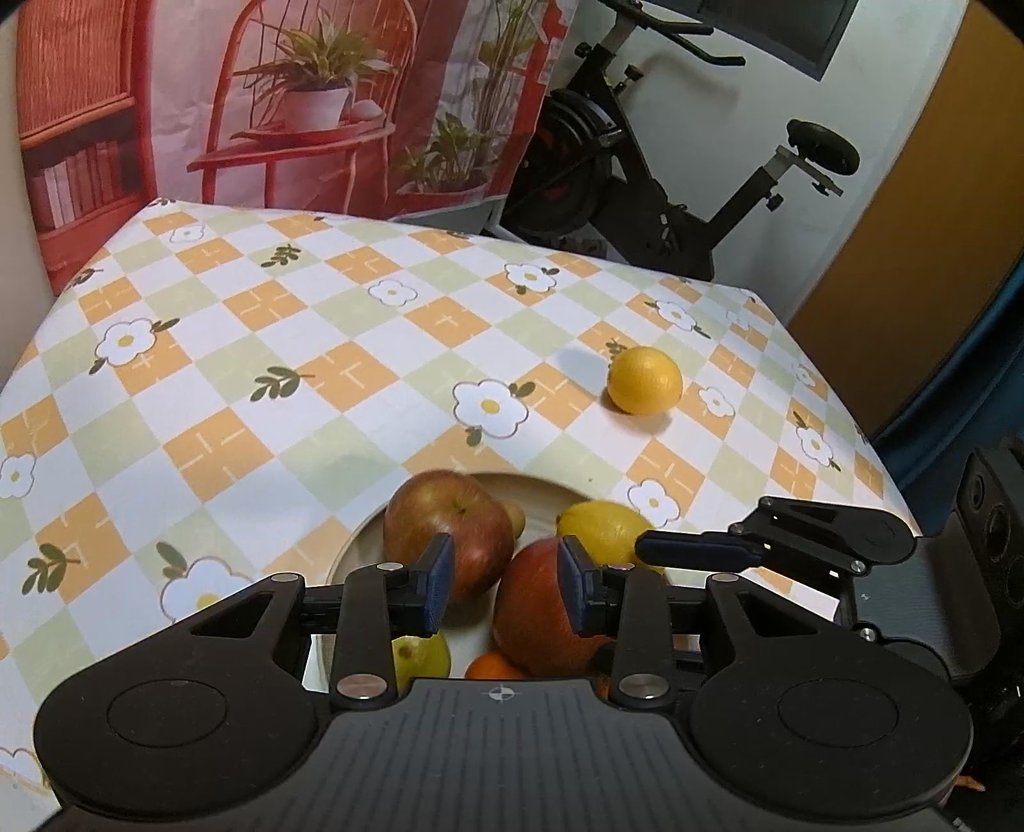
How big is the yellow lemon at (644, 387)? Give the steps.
Actual span ≈ 5.2 cm
Opposite edges: (644, 347), (644, 415)
Span in the image = 415 − 347 = 68 px
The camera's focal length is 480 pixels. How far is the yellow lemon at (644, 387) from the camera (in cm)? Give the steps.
Depth = focal length × actual span ÷ span in the image = 480 × 5.2 ÷ 68 = 36.7 cm
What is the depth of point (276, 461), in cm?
26.4
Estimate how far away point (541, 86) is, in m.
1.040
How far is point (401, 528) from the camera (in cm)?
20.3
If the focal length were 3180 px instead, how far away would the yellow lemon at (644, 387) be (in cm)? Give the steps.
Depth = focal length × actual span ÷ span in the image = 3180 × 5.2 ÷ 68 = 243.2 cm
